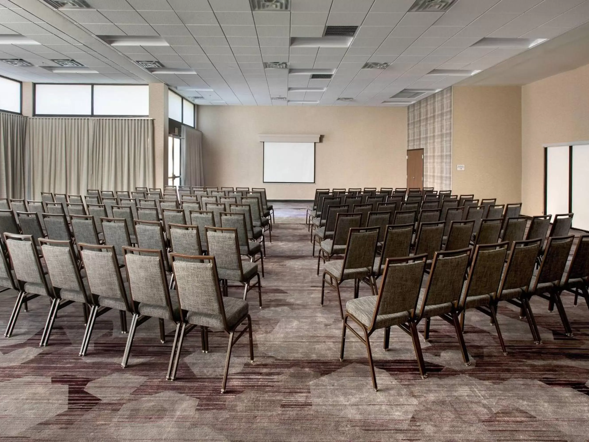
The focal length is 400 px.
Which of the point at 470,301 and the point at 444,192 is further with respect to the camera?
the point at 444,192

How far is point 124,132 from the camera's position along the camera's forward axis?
38.9 ft

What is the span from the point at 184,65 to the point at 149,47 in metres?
1.49

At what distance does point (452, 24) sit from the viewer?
673 centimetres

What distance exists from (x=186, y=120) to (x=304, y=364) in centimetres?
1337

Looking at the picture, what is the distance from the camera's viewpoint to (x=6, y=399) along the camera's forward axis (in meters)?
2.46

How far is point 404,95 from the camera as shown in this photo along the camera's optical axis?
1368cm

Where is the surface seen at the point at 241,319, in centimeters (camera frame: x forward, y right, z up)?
(298, -40, -73)

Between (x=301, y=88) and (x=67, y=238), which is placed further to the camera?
(x=301, y=88)

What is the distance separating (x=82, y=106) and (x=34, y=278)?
10.5 m

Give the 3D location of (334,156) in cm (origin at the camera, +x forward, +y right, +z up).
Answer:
(1635, 161, 264)

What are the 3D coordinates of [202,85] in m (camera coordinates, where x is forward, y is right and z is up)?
(11.93, -2.76, 4.06)

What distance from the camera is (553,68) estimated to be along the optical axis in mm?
9897

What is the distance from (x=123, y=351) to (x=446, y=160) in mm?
11625

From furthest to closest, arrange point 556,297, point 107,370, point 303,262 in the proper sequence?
point 303,262 → point 556,297 → point 107,370

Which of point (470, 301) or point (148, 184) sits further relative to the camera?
point (148, 184)

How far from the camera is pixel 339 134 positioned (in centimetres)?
1627

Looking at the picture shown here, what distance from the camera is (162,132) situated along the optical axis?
11870 mm

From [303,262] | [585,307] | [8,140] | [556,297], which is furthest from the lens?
[8,140]

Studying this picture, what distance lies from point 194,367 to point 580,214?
1075 centimetres

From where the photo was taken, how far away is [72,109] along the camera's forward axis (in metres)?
12.0

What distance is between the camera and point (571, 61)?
9144 mm

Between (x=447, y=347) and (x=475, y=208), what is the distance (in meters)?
3.38
